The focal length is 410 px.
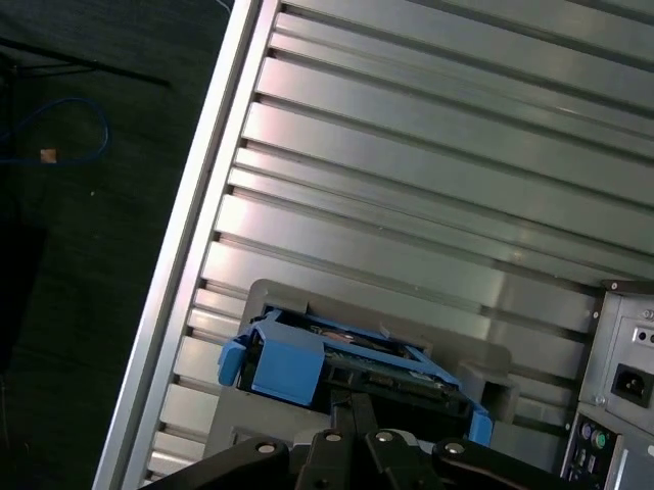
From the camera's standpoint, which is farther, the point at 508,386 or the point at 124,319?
the point at 124,319

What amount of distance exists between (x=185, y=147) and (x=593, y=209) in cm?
105.4

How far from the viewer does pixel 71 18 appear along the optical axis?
1161 millimetres

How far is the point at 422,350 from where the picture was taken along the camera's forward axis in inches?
11.26

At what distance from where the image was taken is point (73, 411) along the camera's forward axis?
1111mm

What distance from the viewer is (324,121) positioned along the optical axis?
332 millimetres

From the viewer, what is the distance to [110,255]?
1.128 m

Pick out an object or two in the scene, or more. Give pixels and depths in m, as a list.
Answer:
- blue side rails (291, 361): 0.168 m

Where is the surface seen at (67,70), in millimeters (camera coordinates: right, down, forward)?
(-744, -514, 1145)

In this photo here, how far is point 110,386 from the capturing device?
111.4 centimetres

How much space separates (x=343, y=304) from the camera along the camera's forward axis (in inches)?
12.80

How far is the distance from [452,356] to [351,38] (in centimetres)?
27.5

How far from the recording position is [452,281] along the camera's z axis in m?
0.331

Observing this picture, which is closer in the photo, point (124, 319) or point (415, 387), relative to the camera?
point (415, 387)

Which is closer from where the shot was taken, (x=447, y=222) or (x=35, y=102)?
(x=447, y=222)

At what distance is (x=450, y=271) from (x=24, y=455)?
1.333 m

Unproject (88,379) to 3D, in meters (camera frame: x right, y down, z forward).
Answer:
(-0.665, 0.360, 1.114)

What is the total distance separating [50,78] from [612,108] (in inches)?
53.86
